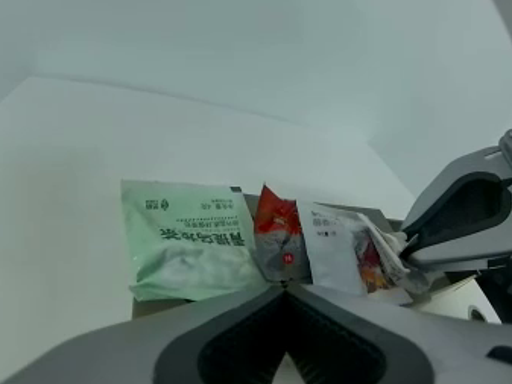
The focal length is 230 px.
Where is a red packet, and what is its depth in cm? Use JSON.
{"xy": [278, 228], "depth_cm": 16.5}
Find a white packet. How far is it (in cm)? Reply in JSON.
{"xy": [331, 242], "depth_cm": 17.0}
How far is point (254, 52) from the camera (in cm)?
38.9
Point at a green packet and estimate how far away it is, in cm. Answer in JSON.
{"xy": [184, 239], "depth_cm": 12.7}
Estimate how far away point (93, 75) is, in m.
0.314
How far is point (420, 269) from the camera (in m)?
0.154
